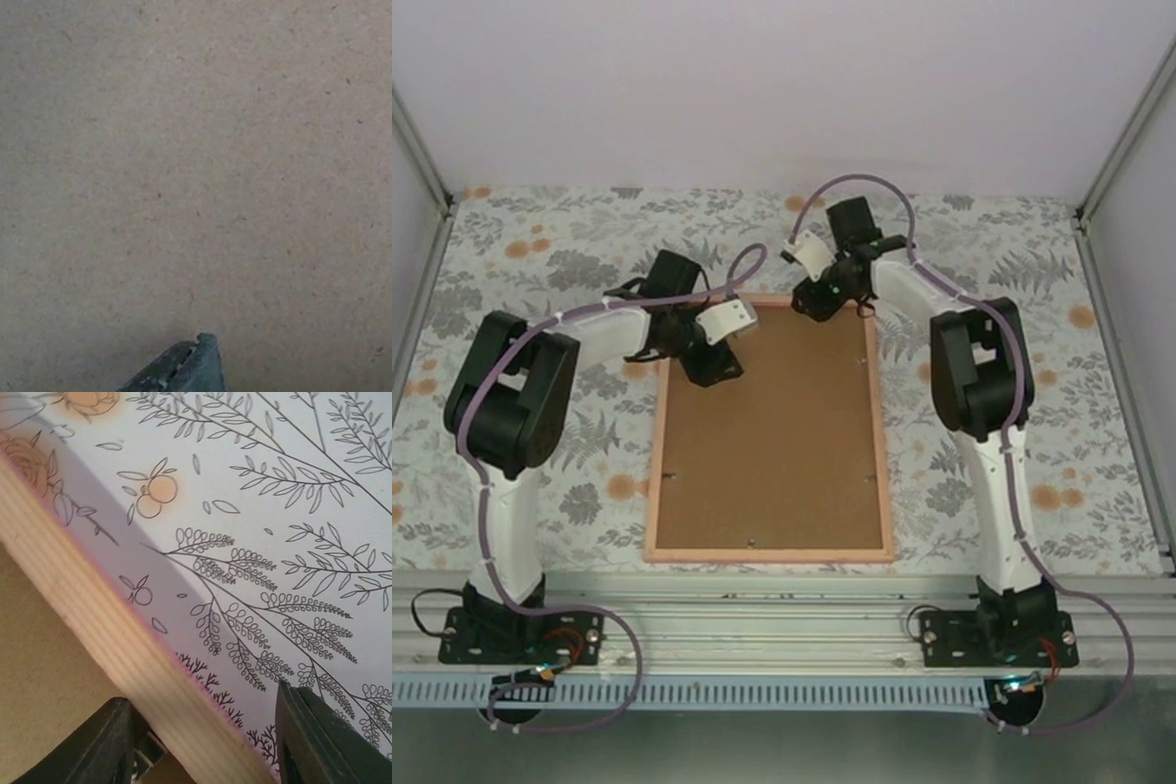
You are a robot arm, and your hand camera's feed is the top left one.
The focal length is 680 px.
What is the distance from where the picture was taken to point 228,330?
0.107 metres

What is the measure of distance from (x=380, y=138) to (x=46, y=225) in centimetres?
5.4

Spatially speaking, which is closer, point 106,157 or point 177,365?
point 177,365

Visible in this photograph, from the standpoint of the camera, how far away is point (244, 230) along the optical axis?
0.355 ft

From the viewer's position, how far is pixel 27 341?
0.113 meters

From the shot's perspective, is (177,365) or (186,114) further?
(186,114)

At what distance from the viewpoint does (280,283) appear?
0.106 meters

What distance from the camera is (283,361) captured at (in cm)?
10.5

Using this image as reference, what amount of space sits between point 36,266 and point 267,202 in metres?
0.036

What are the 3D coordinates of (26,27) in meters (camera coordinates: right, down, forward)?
(-0.027, -0.028, 0.118)

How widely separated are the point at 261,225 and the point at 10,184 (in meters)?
0.040

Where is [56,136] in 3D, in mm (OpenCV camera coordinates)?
(-21, -10, 115)

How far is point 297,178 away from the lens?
107 mm

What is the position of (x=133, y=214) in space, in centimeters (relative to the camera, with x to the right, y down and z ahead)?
(-0.9, 0.3, 11.2)

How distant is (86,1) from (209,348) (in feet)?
0.196

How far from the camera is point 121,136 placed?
113 millimetres

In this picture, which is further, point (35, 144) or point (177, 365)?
point (35, 144)

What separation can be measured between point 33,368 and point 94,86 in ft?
0.143

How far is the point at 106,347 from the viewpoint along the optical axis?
0.111 m

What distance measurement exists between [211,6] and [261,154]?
2.6 centimetres

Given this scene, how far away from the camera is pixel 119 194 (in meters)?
0.113
